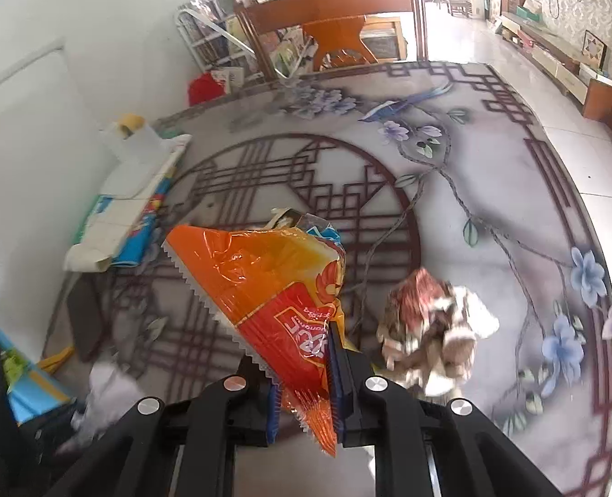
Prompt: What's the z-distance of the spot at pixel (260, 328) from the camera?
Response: Approx. 0.088 m.

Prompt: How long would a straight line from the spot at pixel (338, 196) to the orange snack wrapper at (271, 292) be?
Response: Approx. 0.237 m.

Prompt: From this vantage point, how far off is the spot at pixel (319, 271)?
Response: Approx. 0.113 m.

